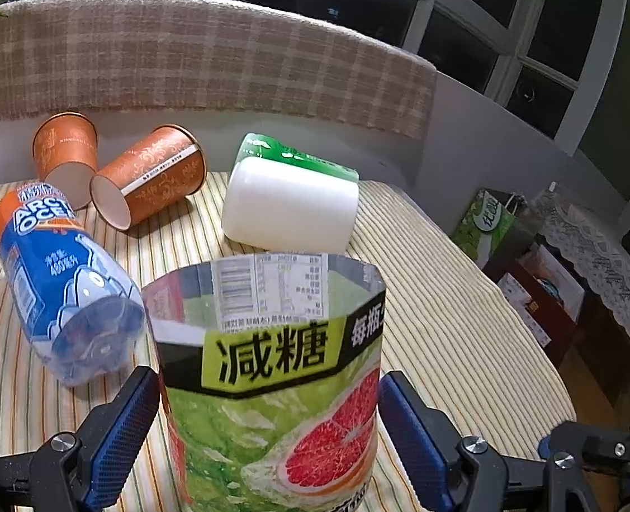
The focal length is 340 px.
Prompt: What's the camera-distance offset of the point at (x=279, y=36) beyond the point at (x=339, y=479)? Roughly is fine. Spell it out.
Response: Twenty-five centimetres

Prompt: The plaid cushion at (x=153, y=59) from the point at (x=146, y=19), distance? Roughly is fine. Spell it out.
Response: Five centimetres

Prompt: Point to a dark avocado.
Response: No dark avocado in view

Prompt: How much farther from the camera is the point at (x=361, y=81) than the point at (x=357, y=462)? Roughly is fine. Spell it out.
Response: Thirty-four centimetres

